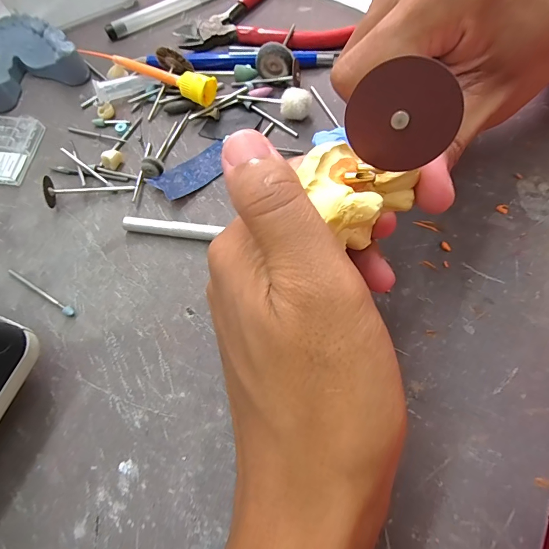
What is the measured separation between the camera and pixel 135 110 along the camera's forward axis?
0.222 meters

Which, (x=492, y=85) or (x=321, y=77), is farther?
(x=321, y=77)

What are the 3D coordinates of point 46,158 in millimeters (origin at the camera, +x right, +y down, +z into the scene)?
(-138, -70, 210)

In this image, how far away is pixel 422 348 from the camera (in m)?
0.170

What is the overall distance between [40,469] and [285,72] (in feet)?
0.801

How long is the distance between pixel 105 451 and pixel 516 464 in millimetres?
174

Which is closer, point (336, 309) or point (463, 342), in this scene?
point (336, 309)

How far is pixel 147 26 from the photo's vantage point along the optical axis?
0.825 ft

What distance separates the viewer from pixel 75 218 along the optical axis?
19.5cm

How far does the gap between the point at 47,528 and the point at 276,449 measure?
0.117m

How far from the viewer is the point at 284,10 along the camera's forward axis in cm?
25.9

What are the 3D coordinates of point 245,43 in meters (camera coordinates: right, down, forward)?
(-0.020, -0.158, 0.243)

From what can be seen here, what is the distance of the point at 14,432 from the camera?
15.5cm

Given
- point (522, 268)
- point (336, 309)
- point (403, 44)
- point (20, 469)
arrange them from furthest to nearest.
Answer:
point (522, 268)
point (20, 469)
point (403, 44)
point (336, 309)

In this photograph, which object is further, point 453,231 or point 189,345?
point 453,231

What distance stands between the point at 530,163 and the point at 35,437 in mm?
292

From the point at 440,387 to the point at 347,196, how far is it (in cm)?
10.7

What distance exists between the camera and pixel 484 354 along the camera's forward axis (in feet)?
0.552

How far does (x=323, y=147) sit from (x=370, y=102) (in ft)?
0.065

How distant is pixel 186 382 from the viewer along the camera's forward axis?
0.163 meters

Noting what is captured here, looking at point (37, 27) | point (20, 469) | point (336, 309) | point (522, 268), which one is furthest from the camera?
point (37, 27)

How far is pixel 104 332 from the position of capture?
171 mm

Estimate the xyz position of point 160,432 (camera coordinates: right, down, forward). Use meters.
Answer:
(-0.050, 0.070, 0.155)
